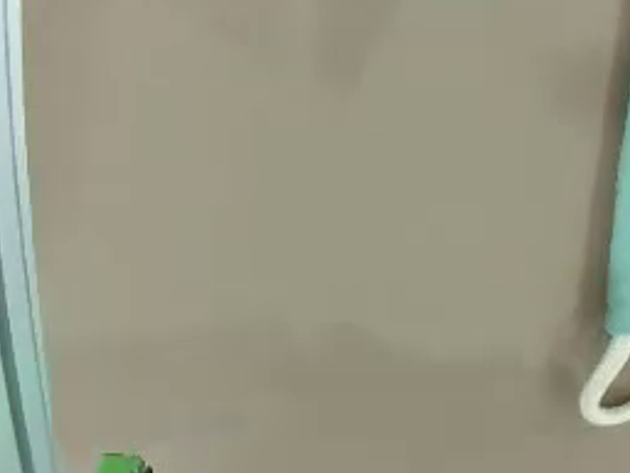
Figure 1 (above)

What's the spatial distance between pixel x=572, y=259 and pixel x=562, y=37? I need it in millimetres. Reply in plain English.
The Euclidean distance from pixel x=572, y=259 to pixel x=562, y=37 measures 56 millimetres.
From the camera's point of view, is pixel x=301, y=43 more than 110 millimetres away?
yes
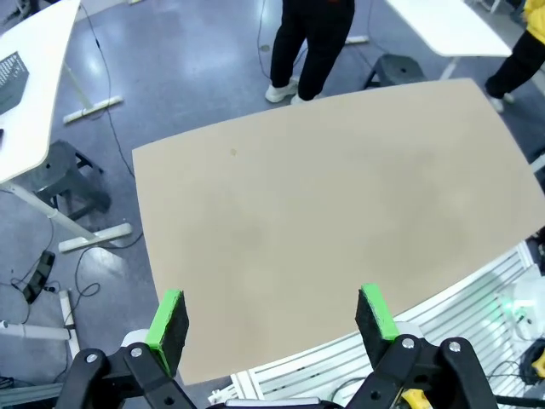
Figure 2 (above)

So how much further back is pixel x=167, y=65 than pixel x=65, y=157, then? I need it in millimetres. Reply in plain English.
With pixel x=65, y=157 set to zero depth, pixel x=167, y=65 sits at 773 millimetres.
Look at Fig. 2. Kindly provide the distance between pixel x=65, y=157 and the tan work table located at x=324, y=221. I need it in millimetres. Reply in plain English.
The 3D distance between pixel x=65, y=157 and the tan work table located at x=324, y=221 comes to 1336 millimetres.
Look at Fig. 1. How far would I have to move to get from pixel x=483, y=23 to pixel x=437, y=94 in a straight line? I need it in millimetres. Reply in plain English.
The 3D distance between pixel x=483, y=23 and pixel x=437, y=94 comes to 20 millimetres.
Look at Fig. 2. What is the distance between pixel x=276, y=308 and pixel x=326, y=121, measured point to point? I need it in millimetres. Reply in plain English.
Measured in 3D, the distance from pixel x=276, y=308 to pixel x=326, y=121 is 503 millimetres.
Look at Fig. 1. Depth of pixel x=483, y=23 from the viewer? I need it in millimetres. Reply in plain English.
The range from the camera to pixel x=483, y=23 is 198 millimetres.
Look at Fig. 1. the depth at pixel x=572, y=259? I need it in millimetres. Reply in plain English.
The z-distance from the camera to pixel x=572, y=259 is 217 millimetres.
